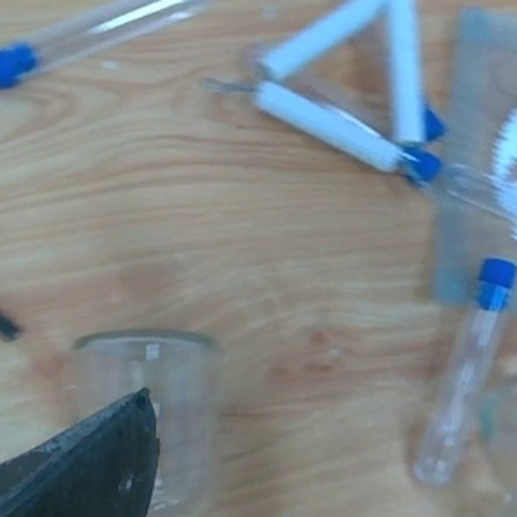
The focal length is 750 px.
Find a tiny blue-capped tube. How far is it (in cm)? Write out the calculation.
Pixel: (474, 353)
Endpoints: (430, 485), (505, 259)
Size in the image = √((505 - 430)² + (485 - 259)²) = 238 px
Actual size ≈ 8.6 cm
Distance from the camera = focal length × actual size / size in the image = 750 × 8.6 / 238 = 27.1 cm
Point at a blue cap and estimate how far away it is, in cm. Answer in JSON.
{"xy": [9, 61], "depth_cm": 25.8}
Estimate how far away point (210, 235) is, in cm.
27.4
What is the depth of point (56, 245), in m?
0.263
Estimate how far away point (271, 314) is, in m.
0.273
